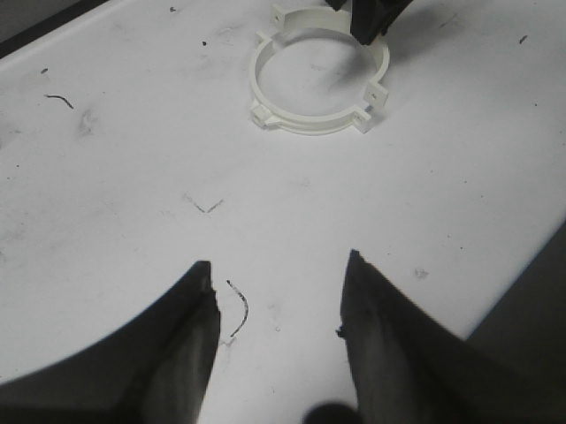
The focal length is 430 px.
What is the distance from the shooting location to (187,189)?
37.3cm

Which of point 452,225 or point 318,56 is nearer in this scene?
point 452,225

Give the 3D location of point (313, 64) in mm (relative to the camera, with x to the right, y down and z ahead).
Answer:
(30, -129, 440)

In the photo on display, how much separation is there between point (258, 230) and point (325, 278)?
67mm

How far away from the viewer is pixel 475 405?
0.200ft

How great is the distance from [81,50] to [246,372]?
357 millimetres

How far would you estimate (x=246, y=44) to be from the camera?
45.4 centimetres

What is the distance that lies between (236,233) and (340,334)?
4.41 inches

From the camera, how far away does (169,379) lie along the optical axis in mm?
77

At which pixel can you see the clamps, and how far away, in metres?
[317,74], 0.434 metres

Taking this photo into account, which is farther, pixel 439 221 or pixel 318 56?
pixel 318 56

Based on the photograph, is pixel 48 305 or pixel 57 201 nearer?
pixel 48 305

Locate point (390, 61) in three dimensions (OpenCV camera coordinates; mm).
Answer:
(108, -133, 443)

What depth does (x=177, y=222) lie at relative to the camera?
14.11 inches

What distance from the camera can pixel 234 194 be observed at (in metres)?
0.370

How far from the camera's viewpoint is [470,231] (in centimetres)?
35.4

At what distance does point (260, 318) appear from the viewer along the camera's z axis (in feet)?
1.054

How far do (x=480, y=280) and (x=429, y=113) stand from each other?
0.531 ft
